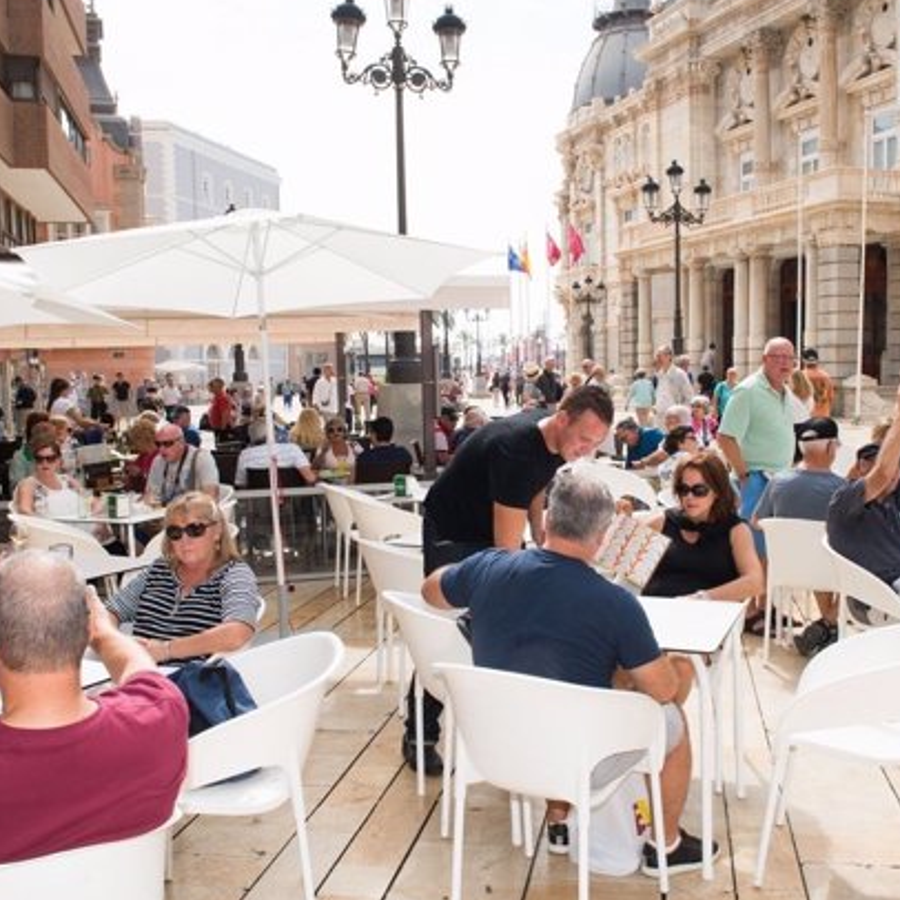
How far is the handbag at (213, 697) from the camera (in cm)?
352.3
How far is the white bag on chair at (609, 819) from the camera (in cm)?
405.1
